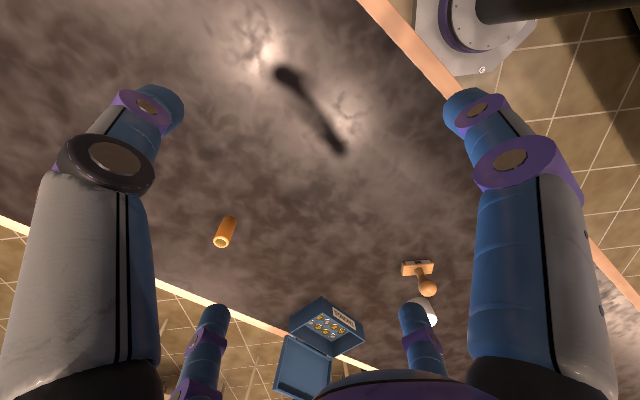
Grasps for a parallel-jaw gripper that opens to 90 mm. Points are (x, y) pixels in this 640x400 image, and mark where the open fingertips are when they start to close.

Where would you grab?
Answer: [[412, 291], [436, 267]]

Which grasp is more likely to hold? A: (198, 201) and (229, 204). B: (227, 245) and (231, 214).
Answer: B

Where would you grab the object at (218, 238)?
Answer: [[212, 225], [239, 235]]

